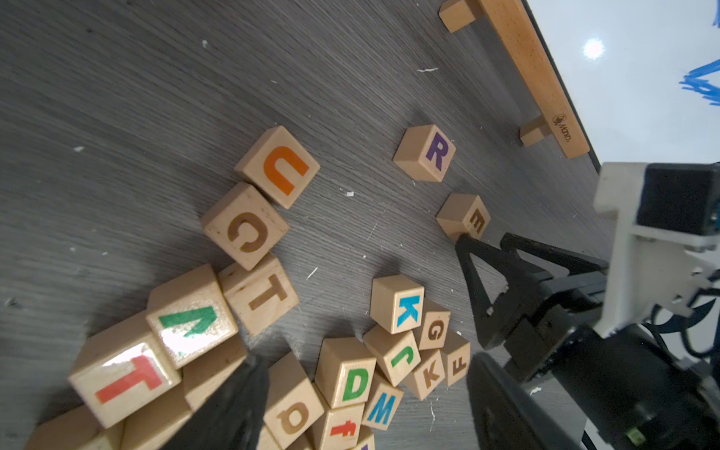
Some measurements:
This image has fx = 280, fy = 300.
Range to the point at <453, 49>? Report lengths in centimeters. About 23.6 cm.
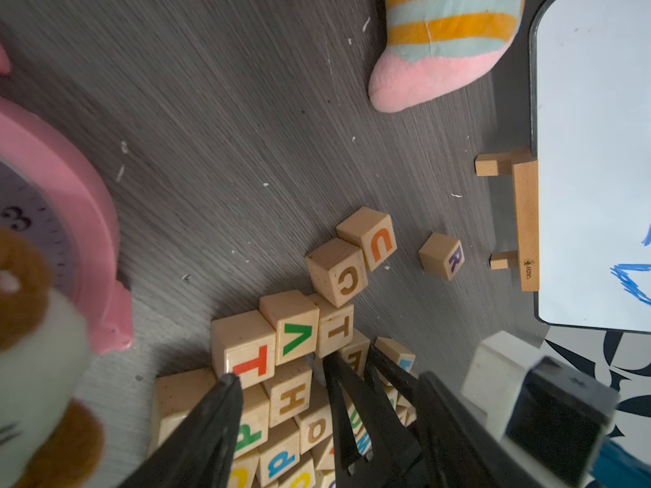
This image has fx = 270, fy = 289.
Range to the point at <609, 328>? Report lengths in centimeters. About 39.4 cm.
